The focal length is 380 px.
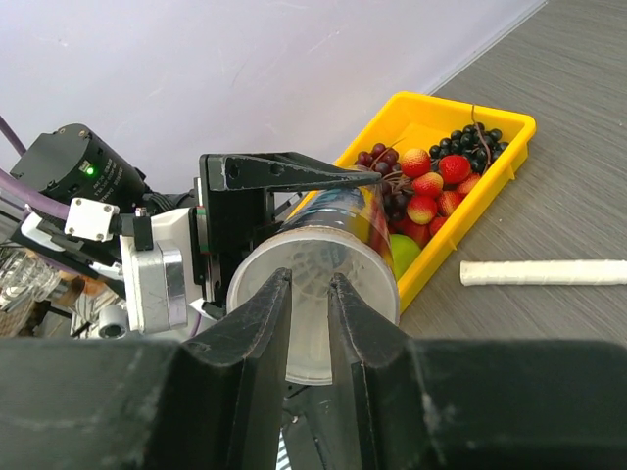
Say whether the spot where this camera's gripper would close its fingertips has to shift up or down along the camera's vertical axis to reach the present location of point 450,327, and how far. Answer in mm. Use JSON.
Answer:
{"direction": "down", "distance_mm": 93}

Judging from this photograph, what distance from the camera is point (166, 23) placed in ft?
1.81

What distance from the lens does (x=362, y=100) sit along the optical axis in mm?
737

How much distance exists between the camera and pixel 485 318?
441 millimetres

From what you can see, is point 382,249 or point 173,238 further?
point 173,238

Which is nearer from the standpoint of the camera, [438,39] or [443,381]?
[443,381]

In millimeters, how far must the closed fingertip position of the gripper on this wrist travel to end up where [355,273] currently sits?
22

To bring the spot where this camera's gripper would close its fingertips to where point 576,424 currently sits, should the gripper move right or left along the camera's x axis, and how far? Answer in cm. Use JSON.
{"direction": "right", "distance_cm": 2.4}

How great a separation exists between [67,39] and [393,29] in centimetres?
51.1

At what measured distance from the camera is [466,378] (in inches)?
1.28

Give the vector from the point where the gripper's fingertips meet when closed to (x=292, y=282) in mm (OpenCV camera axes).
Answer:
(-7, 2, 13)

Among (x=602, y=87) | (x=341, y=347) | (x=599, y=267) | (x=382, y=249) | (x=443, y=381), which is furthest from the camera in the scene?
(x=602, y=87)

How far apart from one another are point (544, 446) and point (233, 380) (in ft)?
0.11

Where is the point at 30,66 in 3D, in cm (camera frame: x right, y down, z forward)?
(-39.9, -23.7, 53.3)

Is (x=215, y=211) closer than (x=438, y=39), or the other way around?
(x=215, y=211)

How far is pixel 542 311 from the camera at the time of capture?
413 mm

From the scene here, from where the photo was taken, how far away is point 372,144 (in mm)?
639

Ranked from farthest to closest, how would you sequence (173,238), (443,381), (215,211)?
(215,211) > (173,238) > (443,381)

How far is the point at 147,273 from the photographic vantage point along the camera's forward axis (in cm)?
18.3

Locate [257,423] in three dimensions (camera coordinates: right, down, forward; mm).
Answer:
(-10, 34, 69)

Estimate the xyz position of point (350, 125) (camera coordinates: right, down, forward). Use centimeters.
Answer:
(7.0, -21.7, 76.3)

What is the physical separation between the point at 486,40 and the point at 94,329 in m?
1.01

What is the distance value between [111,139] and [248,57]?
0.26m

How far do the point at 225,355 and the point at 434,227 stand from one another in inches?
18.18

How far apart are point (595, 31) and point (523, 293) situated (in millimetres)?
432

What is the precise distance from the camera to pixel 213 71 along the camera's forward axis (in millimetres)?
614

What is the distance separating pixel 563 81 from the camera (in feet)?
1.80
